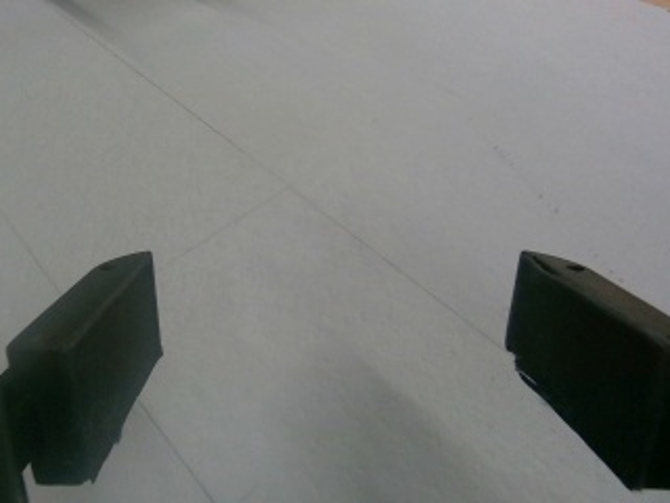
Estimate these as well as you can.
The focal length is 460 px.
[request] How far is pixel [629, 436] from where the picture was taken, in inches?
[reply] 2.9 inches
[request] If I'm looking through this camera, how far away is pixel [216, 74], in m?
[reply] 0.234 metres
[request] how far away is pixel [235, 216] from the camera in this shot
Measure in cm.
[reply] 17.5 centimetres
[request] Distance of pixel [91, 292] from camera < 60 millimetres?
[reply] No
